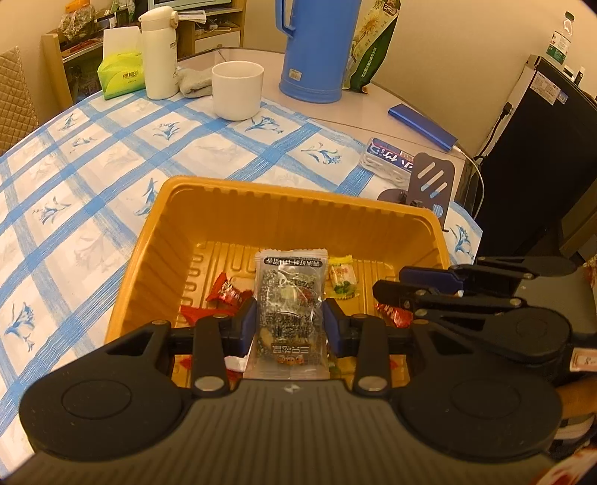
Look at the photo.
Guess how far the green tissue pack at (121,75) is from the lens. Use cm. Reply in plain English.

It's roughly 42.4 centimeters from the lens.

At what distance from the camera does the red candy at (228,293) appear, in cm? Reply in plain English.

Its depth is about 23.2 centimeters.

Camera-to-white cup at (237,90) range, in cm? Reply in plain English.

Depth: 37.4 centimeters.

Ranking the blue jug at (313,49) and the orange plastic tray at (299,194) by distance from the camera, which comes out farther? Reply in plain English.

The blue jug is further away.

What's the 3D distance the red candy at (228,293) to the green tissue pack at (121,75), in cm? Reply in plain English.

~52.0 centimeters

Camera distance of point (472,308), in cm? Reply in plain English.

About 12.4 centimeters.

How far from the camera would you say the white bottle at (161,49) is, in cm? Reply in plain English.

I'd say 37.4 centimeters.

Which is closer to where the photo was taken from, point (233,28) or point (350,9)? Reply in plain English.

Point (350,9) is closer to the camera.

